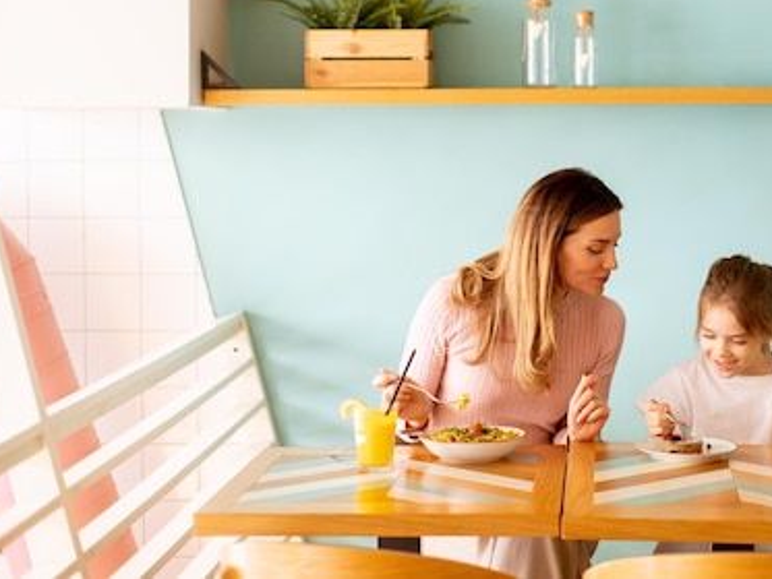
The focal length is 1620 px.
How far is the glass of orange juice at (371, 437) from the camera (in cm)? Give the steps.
Endpoints: (373, 408), (373, 469)
Real size ≈ 11.0 cm
Size in pixels = 469 − 408 = 61 px
Depth = focal length × real size / size in pixels = 1620 × 11.0 / 61 = 292.1 cm
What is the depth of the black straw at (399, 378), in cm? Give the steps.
Endpoints: (414, 349), (386, 414)
Real size ≈ 13.3 cm
Size in pixels = √((414 − 386)² + (414 − 349)²) = 71 px
Depth = focal length × real size / size in pixels = 1620 × 13.3 / 71 = 303.5 cm
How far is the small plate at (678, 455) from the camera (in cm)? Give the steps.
Endpoints: (637, 448), (737, 447)
Real size ≈ 18.4 cm
Size in pixels = √((737 − 637)² + (448 − 447)²) = 100 px
Depth = focal length × real size / size in pixels = 1620 × 18.4 / 100 = 298.1 cm
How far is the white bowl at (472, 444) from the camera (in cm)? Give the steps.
Endpoints: (420, 440), (523, 440)
Real size ≈ 18.6 cm
Size in pixels = 523 − 420 = 103 px
Depth = focal length × real size / size in pixels = 1620 × 18.6 / 103 = 292.5 cm
